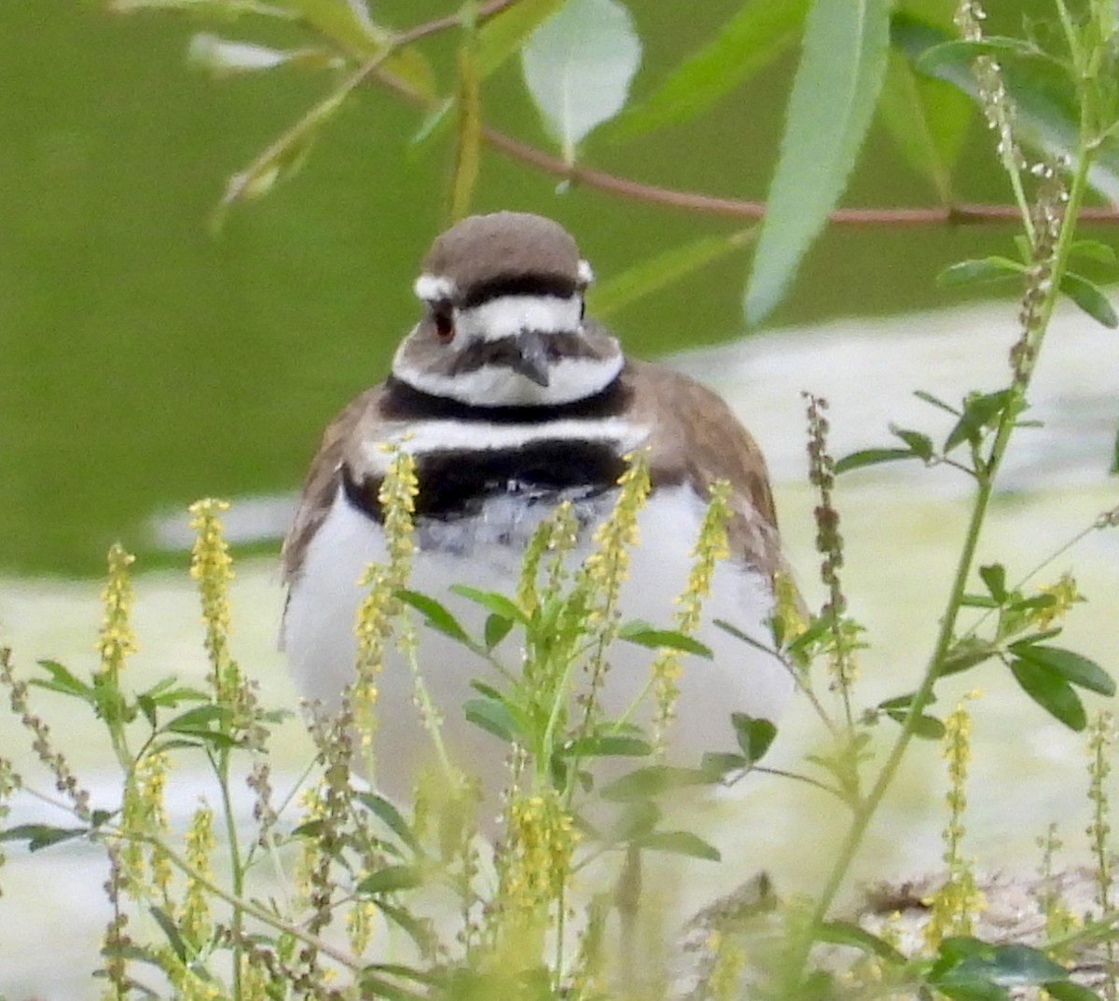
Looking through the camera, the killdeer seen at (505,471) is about 60 cm away.
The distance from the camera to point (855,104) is 46 cm.
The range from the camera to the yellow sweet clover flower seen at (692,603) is 48 cm.
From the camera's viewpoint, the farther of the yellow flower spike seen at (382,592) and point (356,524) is point (356,524).
